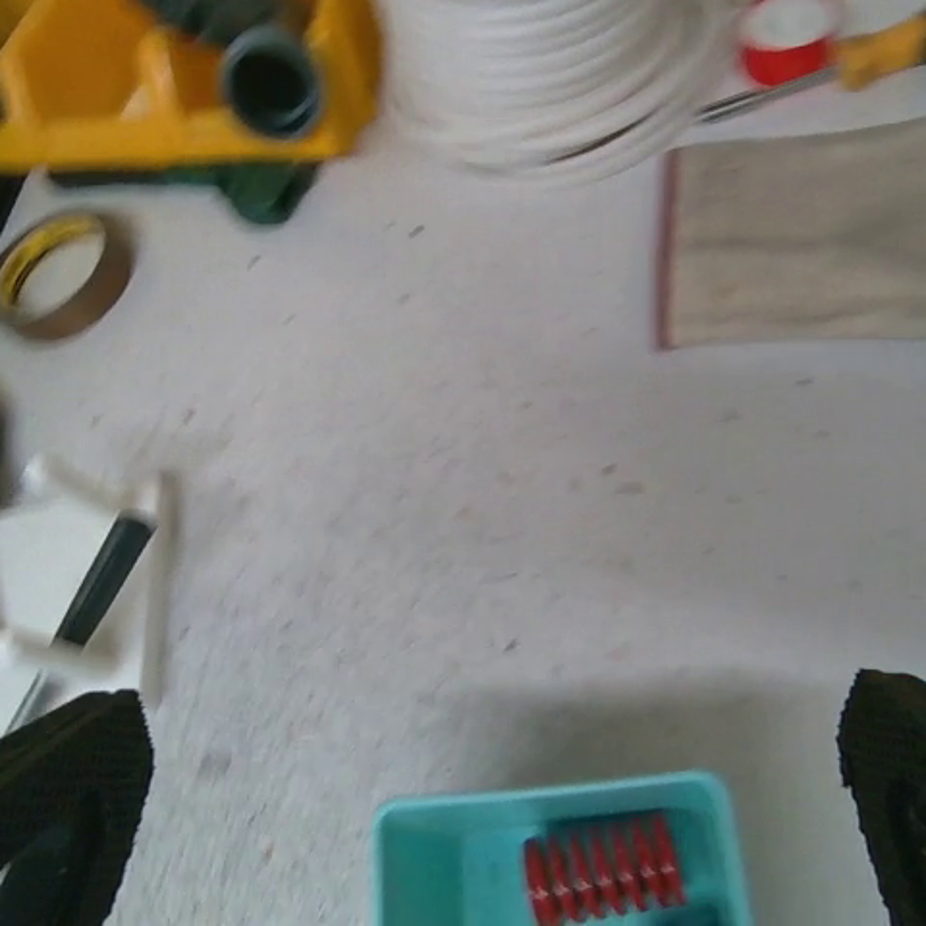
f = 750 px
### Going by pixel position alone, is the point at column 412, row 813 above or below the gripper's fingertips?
below

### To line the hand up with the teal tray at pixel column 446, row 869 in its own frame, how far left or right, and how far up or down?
left 1.3 centimeters / down 18.4 centimeters

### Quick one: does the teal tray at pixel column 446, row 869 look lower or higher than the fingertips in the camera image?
lower

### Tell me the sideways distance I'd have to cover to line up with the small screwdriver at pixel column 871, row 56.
right 19.9 centimeters

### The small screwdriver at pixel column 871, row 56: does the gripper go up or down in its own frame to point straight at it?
up

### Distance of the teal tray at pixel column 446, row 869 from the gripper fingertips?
roughly 21.2 centimeters

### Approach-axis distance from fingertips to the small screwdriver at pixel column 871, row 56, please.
roughly 37.1 centimeters

